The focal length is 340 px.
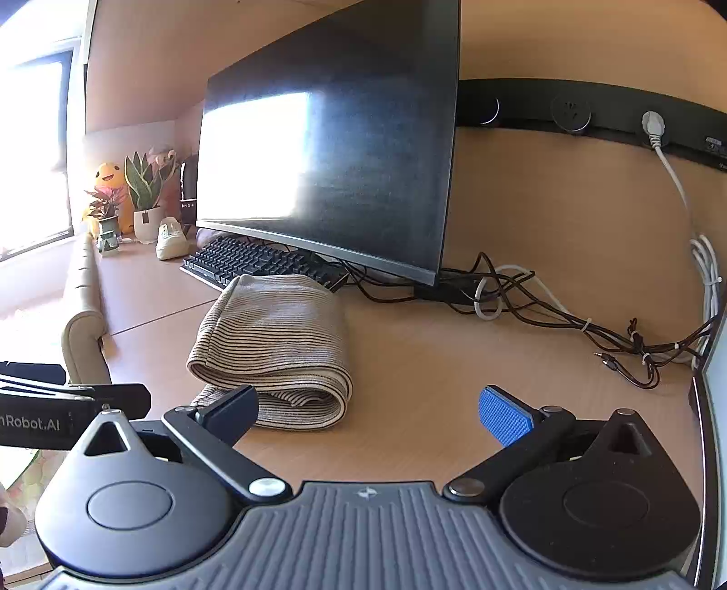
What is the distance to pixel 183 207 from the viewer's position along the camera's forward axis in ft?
3.398

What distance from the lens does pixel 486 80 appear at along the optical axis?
1.383ft

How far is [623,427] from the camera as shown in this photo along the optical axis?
7.2 centimetres

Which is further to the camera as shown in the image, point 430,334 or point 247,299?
point 430,334

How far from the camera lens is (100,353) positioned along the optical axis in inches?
16.95

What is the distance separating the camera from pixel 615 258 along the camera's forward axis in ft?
1.298

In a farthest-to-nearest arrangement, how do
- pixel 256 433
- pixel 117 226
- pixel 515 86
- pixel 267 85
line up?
pixel 117 226 → pixel 267 85 → pixel 515 86 → pixel 256 433

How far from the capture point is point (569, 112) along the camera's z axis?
0.349 m

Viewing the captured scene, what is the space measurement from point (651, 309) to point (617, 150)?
0.236 meters

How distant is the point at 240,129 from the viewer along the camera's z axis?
0.588 meters

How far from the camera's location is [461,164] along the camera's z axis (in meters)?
0.521

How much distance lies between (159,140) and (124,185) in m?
0.523

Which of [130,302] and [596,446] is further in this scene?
[130,302]

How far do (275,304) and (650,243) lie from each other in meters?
0.512

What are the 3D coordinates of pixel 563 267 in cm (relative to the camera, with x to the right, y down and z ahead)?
(29.7, -6.4, 45.6)

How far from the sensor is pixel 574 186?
0.406 metres

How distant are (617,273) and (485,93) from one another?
13.41 inches

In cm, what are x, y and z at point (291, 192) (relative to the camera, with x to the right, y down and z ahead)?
(-12.9, -19.1, 52.3)

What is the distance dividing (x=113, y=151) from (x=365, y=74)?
1.727 meters

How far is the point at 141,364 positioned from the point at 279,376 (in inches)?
9.27

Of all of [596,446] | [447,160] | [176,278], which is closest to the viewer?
[596,446]

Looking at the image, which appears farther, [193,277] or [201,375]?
[193,277]

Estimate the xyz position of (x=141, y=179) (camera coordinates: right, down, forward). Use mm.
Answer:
(-863, -492, 1001)
